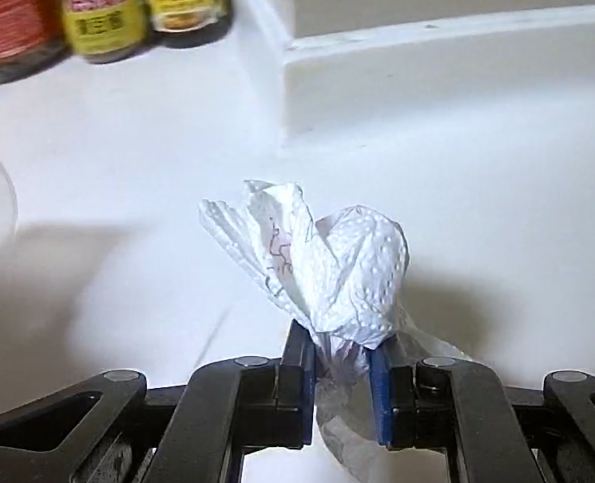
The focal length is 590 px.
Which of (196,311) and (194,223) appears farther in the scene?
(194,223)

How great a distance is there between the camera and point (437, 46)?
316mm

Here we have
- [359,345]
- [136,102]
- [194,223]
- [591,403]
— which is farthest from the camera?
[136,102]

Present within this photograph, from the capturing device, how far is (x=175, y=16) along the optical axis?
1.423ft

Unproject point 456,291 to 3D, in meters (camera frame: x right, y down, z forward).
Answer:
(0.068, 0.022, 0.251)

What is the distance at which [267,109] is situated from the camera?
35.4cm

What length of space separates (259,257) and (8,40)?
0.392 meters

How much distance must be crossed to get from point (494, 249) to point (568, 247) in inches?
1.44

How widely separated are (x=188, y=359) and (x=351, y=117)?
0.169m

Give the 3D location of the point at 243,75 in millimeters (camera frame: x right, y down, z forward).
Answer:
(-39, -117, 412)

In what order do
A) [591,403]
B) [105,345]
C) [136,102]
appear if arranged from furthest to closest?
[136,102] → [105,345] → [591,403]

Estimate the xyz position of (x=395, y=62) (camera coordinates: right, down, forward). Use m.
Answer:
(0.054, -0.098, 0.317)

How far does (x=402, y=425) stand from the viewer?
93mm

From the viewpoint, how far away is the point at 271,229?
0.146 metres

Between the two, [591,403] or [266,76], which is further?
[266,76]

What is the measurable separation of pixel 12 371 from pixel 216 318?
0.094m

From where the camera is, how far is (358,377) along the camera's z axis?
124mm

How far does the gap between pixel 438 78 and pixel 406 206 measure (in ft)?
0.290

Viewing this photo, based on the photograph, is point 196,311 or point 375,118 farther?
point 375,118

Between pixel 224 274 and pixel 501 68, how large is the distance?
205 mm

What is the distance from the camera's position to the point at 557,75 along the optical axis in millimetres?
347

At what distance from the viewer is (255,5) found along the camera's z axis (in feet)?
1.210

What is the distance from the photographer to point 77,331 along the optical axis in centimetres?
25.1
